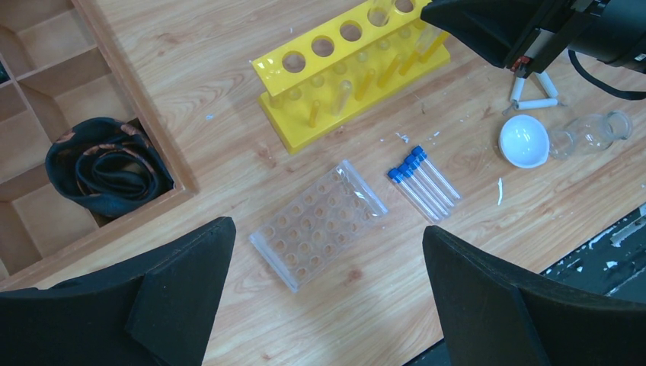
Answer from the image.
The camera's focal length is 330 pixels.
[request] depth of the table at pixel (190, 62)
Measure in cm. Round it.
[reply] 38 cm
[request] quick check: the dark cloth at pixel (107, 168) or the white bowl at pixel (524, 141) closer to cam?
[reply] the dark cloth
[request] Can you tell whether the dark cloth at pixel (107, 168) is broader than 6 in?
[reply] no
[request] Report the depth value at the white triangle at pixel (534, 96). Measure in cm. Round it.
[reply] 43 cm
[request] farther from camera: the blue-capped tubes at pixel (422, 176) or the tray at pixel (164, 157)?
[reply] the blue-capped tubes
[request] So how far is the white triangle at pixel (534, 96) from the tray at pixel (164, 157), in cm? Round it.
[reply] 45 cm
